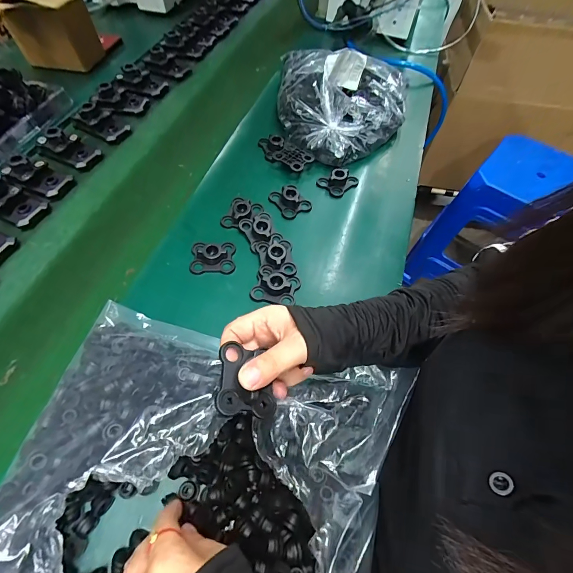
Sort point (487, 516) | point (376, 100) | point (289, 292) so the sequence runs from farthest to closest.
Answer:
point (376, 100), point (289, 292), point (487, 516)

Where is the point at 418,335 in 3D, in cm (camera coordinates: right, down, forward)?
(12.8, 4.8, 32.3)

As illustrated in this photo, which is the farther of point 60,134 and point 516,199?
point 516,199

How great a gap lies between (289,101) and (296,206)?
8.11 inches

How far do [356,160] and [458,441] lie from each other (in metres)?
0.487

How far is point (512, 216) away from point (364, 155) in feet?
2.128

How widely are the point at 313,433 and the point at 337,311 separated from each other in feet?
0.389

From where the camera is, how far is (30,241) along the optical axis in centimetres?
47.3

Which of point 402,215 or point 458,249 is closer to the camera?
point 402,215

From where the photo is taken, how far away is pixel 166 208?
0.516 m

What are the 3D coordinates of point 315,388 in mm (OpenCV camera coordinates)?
(30, 106, 347)

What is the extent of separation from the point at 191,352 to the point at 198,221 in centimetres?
22.1

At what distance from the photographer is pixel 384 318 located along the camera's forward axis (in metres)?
0.307

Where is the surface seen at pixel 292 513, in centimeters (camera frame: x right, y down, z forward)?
(0.5, 19.9, 29.2)

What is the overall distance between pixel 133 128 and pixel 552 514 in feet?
2.345

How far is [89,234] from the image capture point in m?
0.487

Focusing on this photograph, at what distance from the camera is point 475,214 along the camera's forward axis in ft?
3.220

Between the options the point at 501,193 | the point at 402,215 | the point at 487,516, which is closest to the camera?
the point at 487,516

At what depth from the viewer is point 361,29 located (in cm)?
84.1

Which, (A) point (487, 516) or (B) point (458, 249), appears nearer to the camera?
(A) point (487, 516)

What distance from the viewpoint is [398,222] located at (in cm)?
52.0

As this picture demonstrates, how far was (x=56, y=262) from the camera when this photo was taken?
45.8 centimetres

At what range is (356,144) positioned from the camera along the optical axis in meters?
0.560
